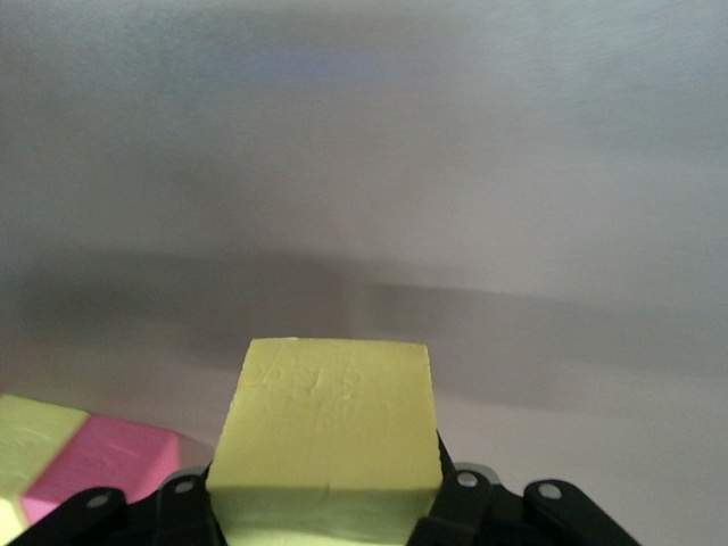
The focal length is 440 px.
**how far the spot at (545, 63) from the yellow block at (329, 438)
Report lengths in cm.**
approximately 15.0 cm

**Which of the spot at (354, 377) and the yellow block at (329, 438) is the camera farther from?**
the spot at (354, 377)

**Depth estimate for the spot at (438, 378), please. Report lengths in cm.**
approximately 23.8 cm

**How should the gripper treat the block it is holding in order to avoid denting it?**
Grip it gently but securely

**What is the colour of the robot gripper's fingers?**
Black

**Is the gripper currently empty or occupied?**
Occupied by a block

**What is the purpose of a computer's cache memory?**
It stores frequently used data so that the processor can access it quickly.

